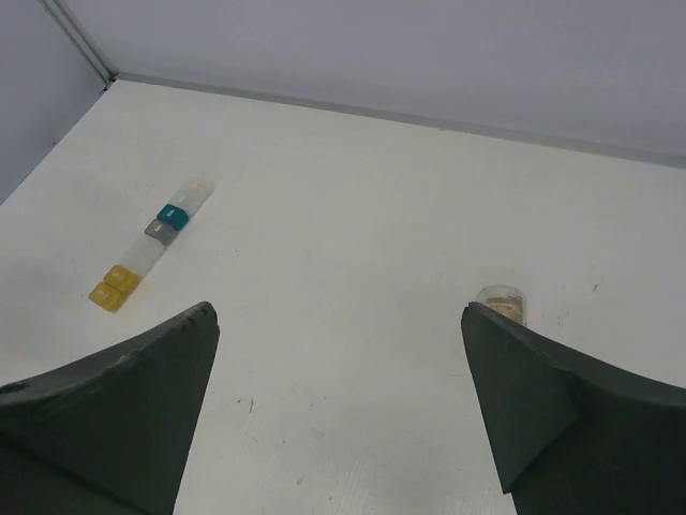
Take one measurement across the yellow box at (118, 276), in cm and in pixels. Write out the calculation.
Physical size ≈ 4.0 cm
Opposite edges: (109, 271), (134, 287)
Size in pixels = √((134 − 109)² + (287 − 271)²) = 30 px
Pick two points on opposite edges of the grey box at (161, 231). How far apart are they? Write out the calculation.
Physical size ≈ 4.1 cm
Opposite edges: (149, 224), (173, 239)
Size in pixels = √((173 − 149)² + (239 − 224)²) = 28 px
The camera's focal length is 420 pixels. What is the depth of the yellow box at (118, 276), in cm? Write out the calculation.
Depth = focal length × physical size / size in pixels = 420 × 4.0 / 30 = 56.0 cm
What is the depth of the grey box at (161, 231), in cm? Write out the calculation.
Depth = focal length × physical size / size in pixels = 420 × 4.1 / 28 = 61.5 cm
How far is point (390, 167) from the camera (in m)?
0.62
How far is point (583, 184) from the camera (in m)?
0.55
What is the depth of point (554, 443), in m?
0.09
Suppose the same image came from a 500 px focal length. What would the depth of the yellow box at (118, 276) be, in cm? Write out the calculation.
Depth = focal length × physical size / size in pixels = 500 × 4.0 / 30 = 66.7 cm
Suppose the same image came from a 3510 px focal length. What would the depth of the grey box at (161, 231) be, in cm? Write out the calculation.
Depth = focal length × physical size / size in pixels = 3510 × 4.1 / 28 = 514.0 cm
